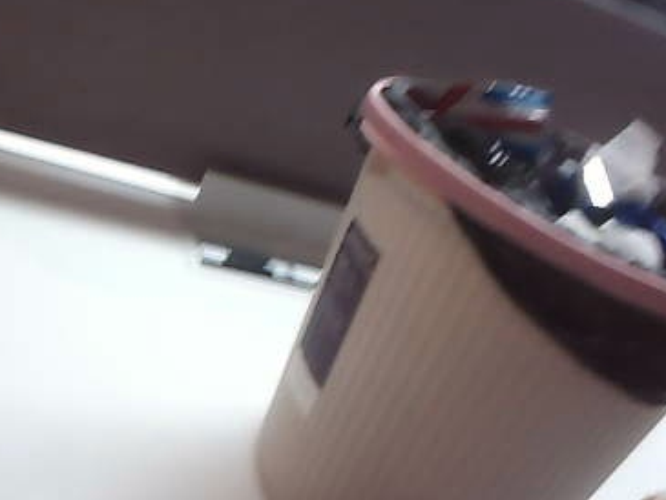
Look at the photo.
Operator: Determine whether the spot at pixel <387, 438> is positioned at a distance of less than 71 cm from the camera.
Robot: Yes.
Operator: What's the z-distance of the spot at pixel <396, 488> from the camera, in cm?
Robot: Around 46.7 cm.
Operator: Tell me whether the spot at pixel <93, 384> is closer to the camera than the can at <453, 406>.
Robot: No.
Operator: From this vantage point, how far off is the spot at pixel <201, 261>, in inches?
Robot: Around 30.6 in.
